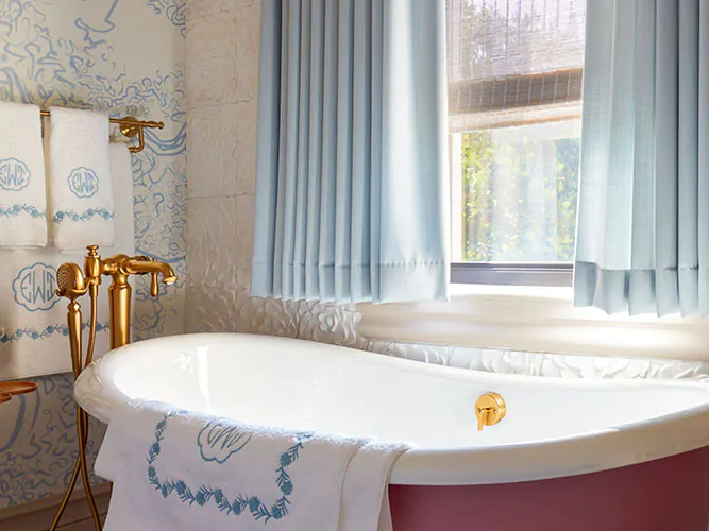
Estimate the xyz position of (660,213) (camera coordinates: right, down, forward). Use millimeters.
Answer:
(653, -110, 1567)

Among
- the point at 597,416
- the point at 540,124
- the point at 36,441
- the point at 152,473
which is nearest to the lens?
the point at 152,473

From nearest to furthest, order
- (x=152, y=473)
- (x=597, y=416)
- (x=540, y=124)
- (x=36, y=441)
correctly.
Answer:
(x=152, y=473) → (x=597, y=416) → (x=540, y=124) → (x=36, y=441)

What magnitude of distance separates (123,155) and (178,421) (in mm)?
1432

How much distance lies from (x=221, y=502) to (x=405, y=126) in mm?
1214

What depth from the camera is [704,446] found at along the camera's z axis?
115cm

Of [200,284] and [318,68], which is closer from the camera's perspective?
[318,68]

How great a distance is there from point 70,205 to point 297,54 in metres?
0.81

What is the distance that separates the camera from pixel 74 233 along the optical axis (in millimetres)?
2260

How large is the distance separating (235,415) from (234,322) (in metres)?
0.67

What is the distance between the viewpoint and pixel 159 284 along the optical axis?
266 centimetres

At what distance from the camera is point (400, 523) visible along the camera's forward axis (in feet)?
3.40

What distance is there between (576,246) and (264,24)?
123cm

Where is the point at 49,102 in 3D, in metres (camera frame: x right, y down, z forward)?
(-0.95, -0.51, 2.38)

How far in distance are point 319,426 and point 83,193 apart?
1.01 meters

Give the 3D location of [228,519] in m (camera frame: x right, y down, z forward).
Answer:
(-0.19, 0.39, 1.16)

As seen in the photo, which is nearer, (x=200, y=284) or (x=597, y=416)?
(x=597, y=416)

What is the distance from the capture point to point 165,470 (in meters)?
1.27

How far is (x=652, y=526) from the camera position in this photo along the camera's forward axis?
1.16m

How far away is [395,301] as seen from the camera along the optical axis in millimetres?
2050

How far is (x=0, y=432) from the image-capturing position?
7.51ft

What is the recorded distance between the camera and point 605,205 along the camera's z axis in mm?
1665

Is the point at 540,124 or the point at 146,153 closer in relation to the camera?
the point at 540,124
